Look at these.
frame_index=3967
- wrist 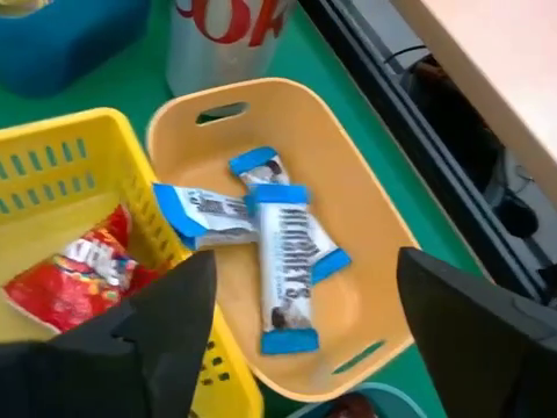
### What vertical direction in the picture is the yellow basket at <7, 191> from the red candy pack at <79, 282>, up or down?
Up

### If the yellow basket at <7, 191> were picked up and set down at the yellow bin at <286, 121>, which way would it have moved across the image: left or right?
Right

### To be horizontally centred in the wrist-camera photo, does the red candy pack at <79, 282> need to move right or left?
Right

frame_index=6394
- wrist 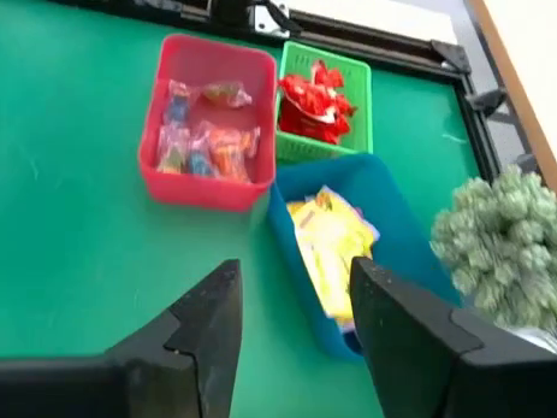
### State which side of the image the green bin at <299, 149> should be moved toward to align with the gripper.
Left

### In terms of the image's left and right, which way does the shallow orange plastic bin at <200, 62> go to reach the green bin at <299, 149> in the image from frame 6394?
Right

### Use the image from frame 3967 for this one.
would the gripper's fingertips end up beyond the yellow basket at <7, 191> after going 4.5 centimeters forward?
Nope

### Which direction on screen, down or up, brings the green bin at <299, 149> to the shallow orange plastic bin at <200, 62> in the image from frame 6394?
Up

